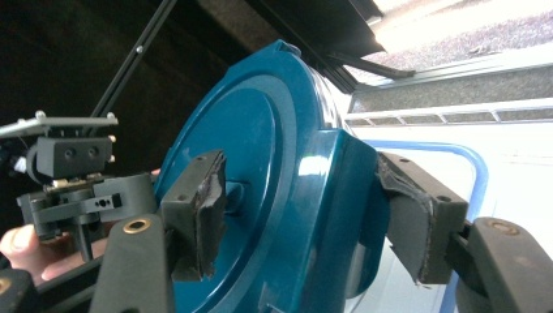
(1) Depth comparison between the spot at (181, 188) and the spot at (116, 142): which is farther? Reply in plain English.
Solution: Out of the spot at (181, 188) and the spot at (116, 142), the one further from the camera is the spot at (116, 142).
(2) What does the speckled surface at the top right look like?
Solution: grey carpet
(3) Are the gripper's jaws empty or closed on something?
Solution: closed on something
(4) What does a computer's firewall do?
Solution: It monitors network traffic and blocks connections that aren't allowed.
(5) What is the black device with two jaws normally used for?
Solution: picking up objects
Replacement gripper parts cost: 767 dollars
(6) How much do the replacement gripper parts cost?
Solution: 767 dollars
